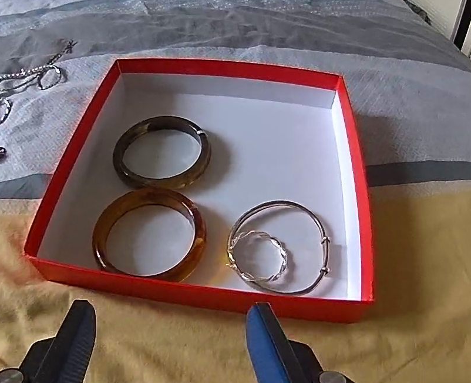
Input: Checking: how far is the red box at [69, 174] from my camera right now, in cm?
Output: 23.6 cm
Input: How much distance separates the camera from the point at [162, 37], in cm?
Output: 40.7 cm
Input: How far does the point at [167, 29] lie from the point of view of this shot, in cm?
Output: 42.1 cm
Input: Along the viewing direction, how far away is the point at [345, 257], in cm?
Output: 23.7 cm
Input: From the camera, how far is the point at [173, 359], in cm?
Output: 18.4 cm
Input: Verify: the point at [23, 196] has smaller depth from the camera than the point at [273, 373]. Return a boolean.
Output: false
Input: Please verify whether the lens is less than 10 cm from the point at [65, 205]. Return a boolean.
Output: false
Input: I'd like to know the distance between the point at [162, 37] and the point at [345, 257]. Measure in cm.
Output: 32.7 cm
